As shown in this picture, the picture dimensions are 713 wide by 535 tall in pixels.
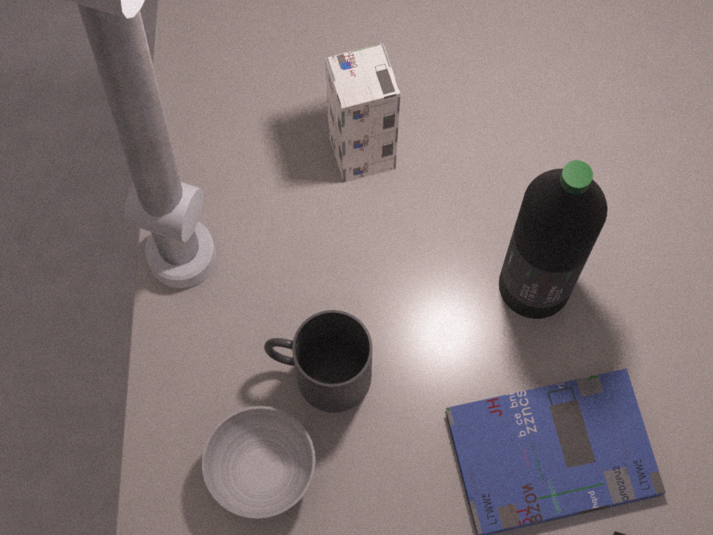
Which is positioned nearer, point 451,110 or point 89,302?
point 451,110

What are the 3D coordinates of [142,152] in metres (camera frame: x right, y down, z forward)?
(-0.210, -0.112, 1.196)

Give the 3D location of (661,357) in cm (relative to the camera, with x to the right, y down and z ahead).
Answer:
(36.2, 10.6, 145.1)

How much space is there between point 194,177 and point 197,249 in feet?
0.40

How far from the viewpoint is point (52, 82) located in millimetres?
2639

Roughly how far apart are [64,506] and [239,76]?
1.08 metres

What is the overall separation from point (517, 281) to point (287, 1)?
519 mm

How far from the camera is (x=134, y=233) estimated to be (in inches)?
98.87

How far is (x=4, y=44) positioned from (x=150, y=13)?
0.33 meters

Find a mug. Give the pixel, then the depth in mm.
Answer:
(329, 360), 1446 mm

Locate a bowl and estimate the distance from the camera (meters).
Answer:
(258, 461), 1.402 meters

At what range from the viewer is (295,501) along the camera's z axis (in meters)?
1.34

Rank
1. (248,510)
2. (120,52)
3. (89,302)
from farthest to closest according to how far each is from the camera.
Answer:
(89,302) → (248,510) → (120,52)

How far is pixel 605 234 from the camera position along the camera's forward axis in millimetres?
1508

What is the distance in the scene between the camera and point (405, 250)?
4.922 ft

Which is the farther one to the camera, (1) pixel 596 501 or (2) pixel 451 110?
(2) pixel 451 110

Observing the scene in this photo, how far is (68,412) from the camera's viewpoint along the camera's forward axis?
7.793 feet

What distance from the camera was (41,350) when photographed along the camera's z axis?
242.1 centimetres

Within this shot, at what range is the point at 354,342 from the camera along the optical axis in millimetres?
1427
